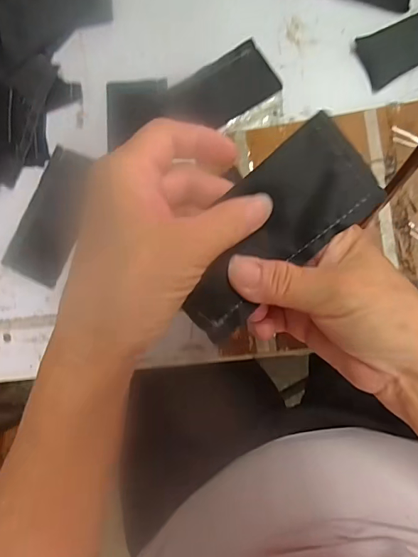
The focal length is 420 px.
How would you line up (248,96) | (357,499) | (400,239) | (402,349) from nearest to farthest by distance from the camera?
(402,349), (357,499), (400,239), (248,96)

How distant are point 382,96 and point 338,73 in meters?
0.04

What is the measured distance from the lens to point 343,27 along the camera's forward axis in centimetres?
34.7

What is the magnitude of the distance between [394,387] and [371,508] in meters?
0.12

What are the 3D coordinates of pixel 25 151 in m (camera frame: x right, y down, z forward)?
(-0.160, -0.111, 0.370)

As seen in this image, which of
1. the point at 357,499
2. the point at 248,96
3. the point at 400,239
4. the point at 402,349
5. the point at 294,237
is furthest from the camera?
the point at 248,96

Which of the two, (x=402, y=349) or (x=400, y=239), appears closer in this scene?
(x=402, y=349)

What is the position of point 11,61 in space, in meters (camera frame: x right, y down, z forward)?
(-0.172, -0.188, 0.367)

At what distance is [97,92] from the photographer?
0.37 m

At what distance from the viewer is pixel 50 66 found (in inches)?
14.52

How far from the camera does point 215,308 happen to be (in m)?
0.21

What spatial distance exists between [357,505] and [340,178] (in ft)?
0.72

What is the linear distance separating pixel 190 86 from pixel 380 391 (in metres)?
0.28

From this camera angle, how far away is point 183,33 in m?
0.37

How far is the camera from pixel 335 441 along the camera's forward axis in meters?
0.34

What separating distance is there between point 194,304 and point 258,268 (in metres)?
0.04

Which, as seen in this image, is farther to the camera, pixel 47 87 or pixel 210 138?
pixel 47 87

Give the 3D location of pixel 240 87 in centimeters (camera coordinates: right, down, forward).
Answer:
(2.6, -15.9, 35.2)

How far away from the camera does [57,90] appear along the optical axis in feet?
1.21

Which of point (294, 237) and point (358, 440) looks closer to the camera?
point (294, 237)

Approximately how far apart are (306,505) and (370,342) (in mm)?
162

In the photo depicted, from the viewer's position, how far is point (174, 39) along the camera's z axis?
0.37m

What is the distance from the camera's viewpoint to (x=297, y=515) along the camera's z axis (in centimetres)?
28.9
